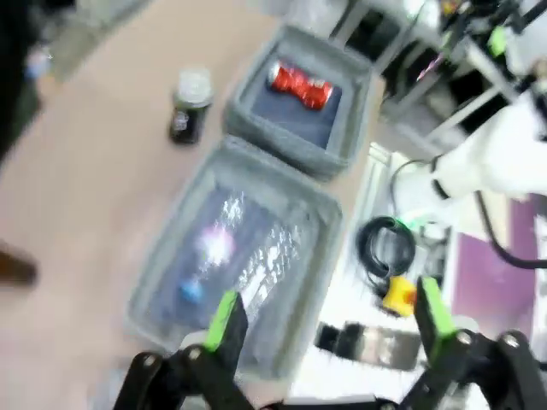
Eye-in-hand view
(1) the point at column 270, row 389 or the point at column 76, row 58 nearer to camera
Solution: The point at column 270, row 389
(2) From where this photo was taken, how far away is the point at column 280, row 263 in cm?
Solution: About 47.3 centimeters
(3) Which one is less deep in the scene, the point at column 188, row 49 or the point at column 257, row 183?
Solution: The point at column 257, row 183
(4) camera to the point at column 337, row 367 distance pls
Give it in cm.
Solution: About 59.7 centimeters
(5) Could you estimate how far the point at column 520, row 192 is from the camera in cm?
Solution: About 44.5 centimeters
